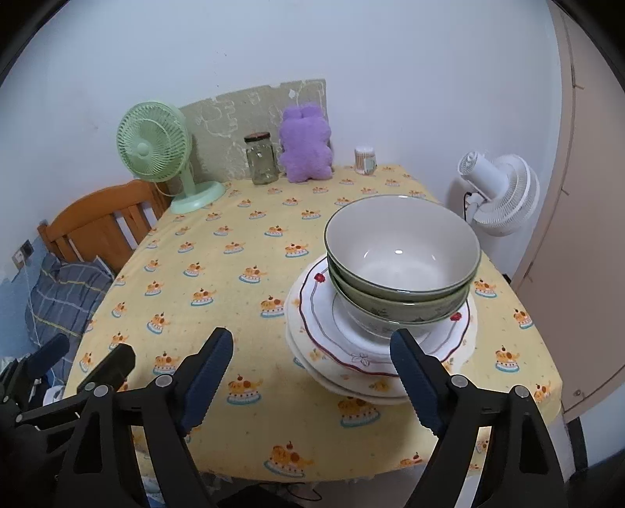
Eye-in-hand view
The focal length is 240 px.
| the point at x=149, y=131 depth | 373 millimeters |
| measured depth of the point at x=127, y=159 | 420 millimeters |
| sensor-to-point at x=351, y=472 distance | 147 millimeters |
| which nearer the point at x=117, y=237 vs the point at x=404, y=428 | the point at x=404, y=428 |
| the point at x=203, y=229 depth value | 477 millimeters |
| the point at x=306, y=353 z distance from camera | 205 millimeters |
